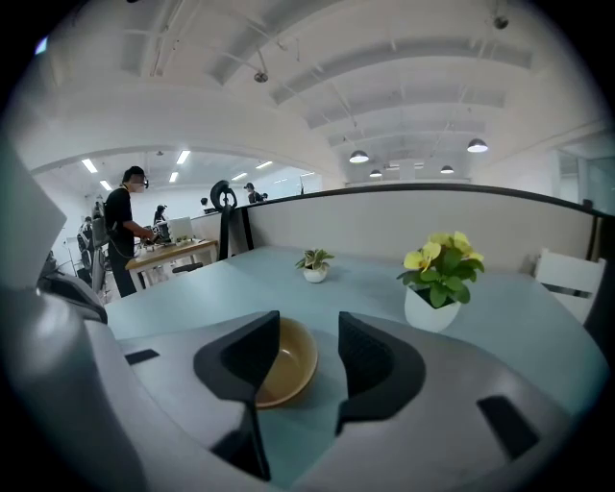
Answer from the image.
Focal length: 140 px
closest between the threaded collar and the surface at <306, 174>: not in view
sensor-to-surface at <201, 126> distance: 1.72 metres
camera proximity the surface at <241, 324> vs the surface at <198, 203>: the surface at <241, 324>
